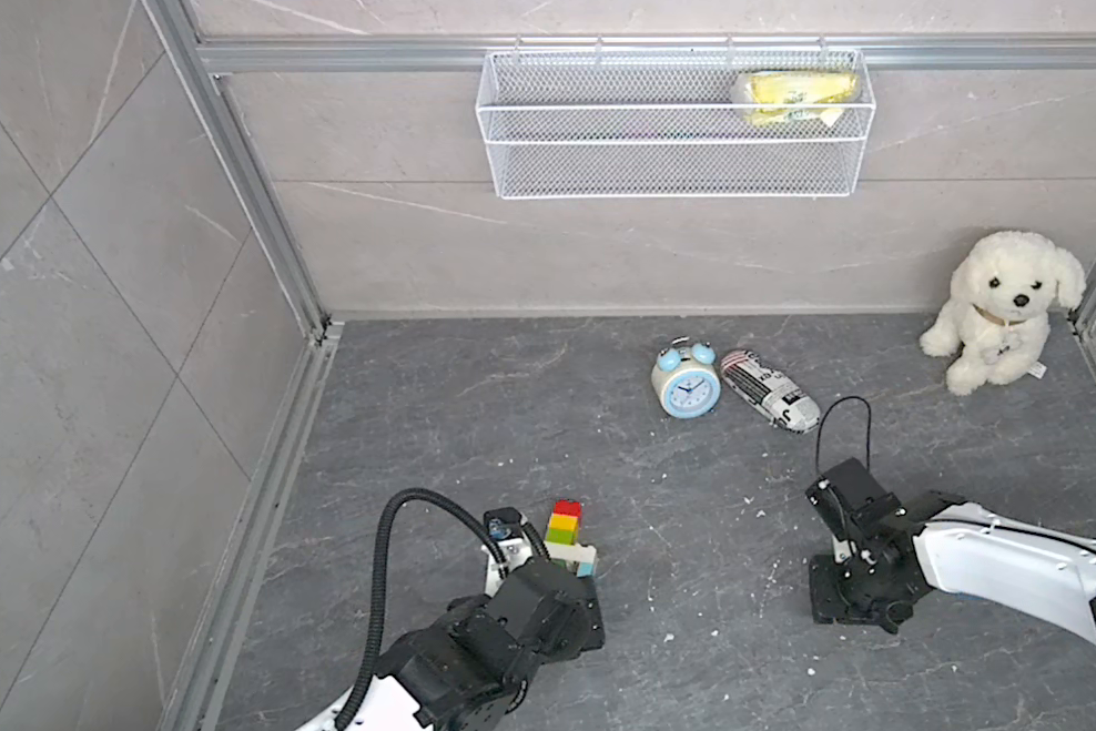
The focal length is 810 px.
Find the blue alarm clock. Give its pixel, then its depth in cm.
(687, 379), 106.1 cm
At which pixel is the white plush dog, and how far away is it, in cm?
(992, 321), 105.9 cm
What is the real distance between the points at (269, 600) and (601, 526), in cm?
39.7
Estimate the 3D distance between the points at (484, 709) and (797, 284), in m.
0.83
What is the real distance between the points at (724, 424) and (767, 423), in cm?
5.7
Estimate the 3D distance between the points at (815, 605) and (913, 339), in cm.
51.7
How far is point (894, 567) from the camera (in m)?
0.68
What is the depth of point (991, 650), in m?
0.91
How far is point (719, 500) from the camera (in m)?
1.03
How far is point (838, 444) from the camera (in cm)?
108.4
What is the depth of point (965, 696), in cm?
87.2
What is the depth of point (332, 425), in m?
1.11
